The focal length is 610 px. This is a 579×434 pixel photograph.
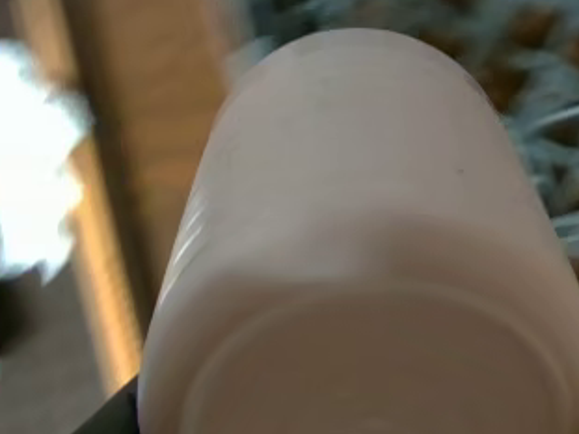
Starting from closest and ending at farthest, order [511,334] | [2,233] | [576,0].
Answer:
[511,334]
[576,0]
[2,233]

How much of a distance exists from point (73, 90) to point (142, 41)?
0.151 feet

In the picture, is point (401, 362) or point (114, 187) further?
point (114, 187)

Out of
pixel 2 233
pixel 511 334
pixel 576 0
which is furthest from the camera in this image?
pixel 2 233

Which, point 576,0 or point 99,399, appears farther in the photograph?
point 99,399

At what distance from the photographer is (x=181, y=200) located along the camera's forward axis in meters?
0.343

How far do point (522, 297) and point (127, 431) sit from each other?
0.051 m

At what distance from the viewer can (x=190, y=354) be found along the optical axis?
6.9 centimetres

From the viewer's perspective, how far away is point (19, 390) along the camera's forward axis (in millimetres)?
351

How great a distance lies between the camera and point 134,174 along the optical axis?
348 millimetres

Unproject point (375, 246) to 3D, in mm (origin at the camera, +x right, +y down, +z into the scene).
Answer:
(9, 3, 64)

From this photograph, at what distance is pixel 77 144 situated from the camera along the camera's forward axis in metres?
0.342

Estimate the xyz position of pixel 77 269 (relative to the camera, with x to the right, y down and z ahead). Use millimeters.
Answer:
(-112, 28, 348)

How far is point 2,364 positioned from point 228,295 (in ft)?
1.078

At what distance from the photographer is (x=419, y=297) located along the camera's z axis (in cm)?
6.3

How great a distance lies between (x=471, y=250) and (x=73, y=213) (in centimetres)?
30.9

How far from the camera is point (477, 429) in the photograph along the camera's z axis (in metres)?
0.069

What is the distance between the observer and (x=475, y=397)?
0.221 ft

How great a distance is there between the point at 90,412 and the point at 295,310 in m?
0.311

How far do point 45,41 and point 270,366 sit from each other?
1.110ft

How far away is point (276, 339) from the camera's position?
0.067 metres

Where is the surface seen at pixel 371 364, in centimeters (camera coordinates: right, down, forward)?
(0.9, 1.6, 6.7)

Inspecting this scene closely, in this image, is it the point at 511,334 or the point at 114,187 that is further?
the point at 114,187
